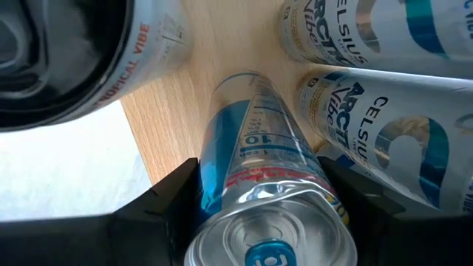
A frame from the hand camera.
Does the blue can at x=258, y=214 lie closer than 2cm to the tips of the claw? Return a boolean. false
